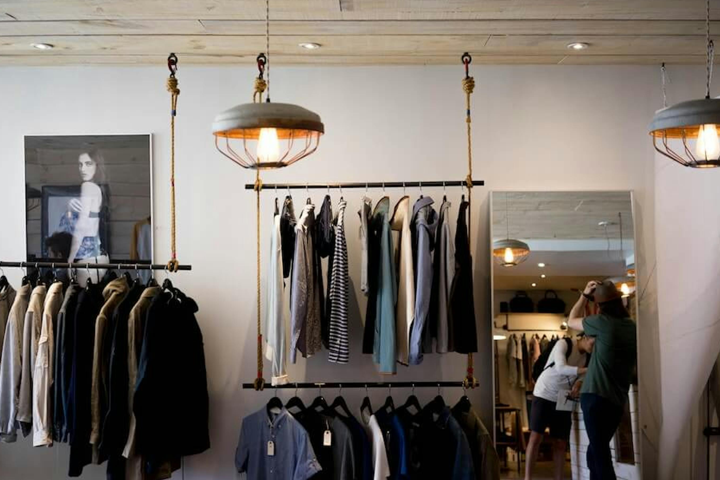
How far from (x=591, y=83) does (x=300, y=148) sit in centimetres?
163

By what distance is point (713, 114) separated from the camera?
9.28 feet

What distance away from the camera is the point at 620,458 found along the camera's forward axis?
4419 mm

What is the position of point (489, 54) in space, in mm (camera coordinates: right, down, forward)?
(668, -958, 4424)

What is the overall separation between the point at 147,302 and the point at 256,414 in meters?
0.78

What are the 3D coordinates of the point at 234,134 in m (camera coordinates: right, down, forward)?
(-0.45, -0.38, 3.08)

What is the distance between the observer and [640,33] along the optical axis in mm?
4057

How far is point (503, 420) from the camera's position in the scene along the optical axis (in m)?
4.43

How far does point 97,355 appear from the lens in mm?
4084

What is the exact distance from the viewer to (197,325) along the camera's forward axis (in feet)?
14.2

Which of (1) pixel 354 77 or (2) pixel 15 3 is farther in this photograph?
(1) pixel 354 77

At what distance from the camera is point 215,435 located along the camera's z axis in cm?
458

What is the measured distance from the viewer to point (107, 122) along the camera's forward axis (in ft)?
15.4

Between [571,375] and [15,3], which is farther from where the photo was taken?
[571,375]

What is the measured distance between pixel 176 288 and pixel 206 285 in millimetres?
224

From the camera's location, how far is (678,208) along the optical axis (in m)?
4.47

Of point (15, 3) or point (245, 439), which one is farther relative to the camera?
point (245, 439)

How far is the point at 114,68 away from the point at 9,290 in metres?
1.31

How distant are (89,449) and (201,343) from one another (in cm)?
73

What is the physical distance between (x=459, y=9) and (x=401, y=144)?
106 cm

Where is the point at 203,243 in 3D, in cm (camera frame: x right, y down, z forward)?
(-84, 2, 464)
